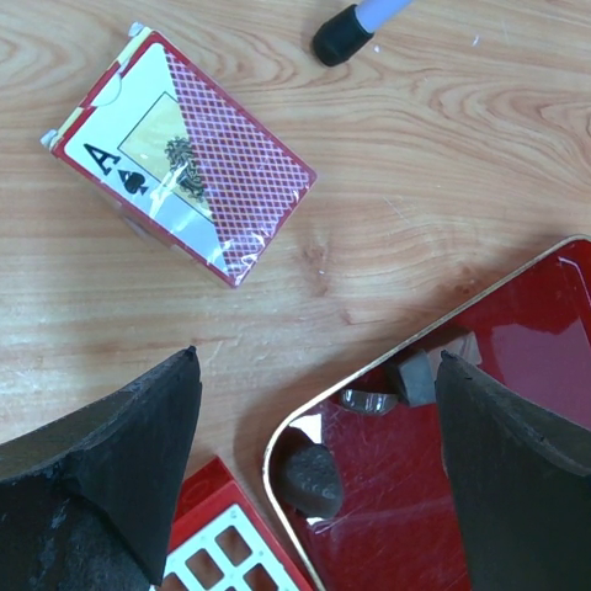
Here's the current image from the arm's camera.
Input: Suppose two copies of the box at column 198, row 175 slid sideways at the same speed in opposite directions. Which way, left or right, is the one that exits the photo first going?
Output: Left.
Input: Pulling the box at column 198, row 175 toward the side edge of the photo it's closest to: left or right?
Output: Left.
